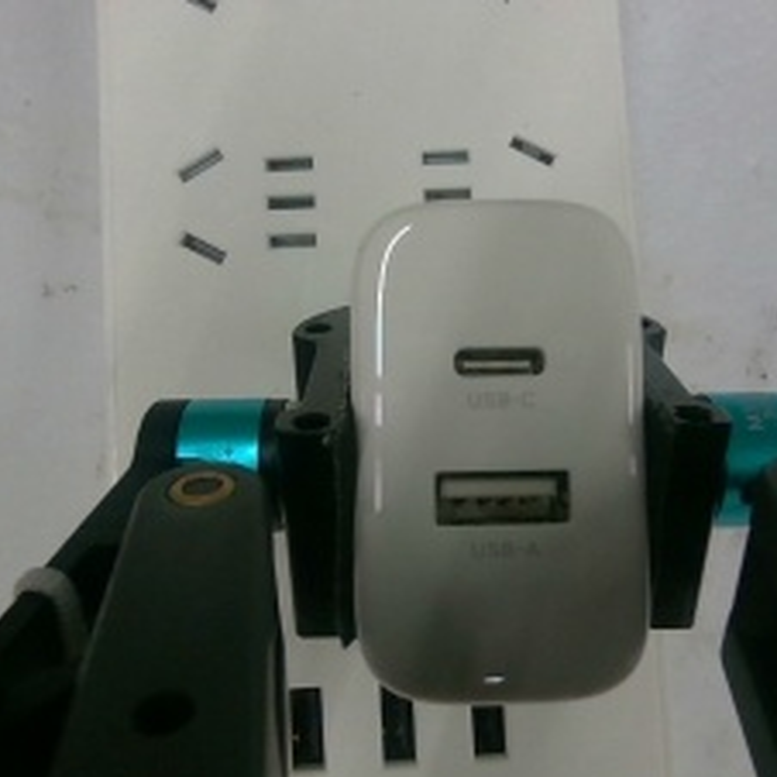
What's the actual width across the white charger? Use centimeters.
3.2
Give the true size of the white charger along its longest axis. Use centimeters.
5.8
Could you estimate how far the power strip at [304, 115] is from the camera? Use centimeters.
12.0
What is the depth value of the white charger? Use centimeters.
8.8
